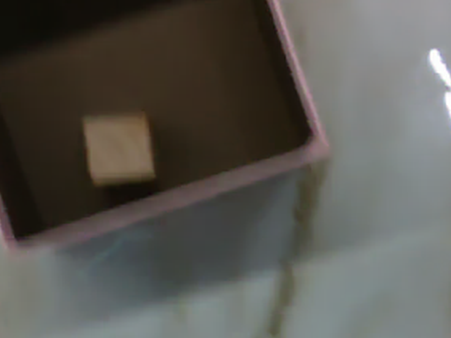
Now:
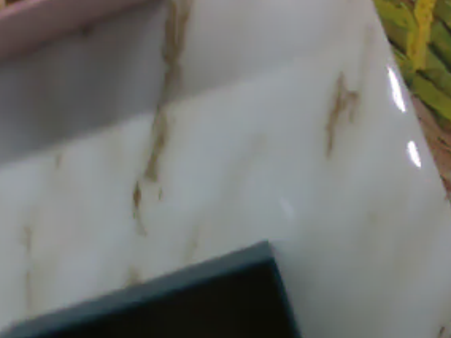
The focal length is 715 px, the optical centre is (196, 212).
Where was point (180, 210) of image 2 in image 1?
out of view
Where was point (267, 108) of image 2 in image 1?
[397, 271]
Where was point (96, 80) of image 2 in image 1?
[224, 235]
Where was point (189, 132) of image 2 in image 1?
[317, 291]
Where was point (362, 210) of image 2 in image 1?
out of view
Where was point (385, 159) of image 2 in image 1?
out of view
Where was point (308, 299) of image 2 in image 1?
out of view
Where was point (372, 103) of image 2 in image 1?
out of view
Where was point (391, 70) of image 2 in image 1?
out of view
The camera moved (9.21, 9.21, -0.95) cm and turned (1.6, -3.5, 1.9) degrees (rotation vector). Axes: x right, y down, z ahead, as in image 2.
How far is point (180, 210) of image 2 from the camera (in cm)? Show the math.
Same point in image 1: out of view, so can't triangulate
Depth by eye ≈ 38.5 cm
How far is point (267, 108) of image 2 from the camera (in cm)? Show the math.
Same point in image 1: (397, 271)
Lens distortion: small
Corrected for the turn = (397, 271) rotated by (-1.6, 3.5, -1.9) degrees = (448, 285)
Shift in x = 448 − 267 = 181 px
Pixels from centre = 448 − 196 = 252 px
Depth = (focal length × move right − pixels from centre × move ahead) ÷ shift = (715 × 9.21 − 252 × (-0.95)) ÷ 181 = (6585.15 − (-239.4)) ÷ 181 = 6824.55 ÷ 181 = 37.7 cm
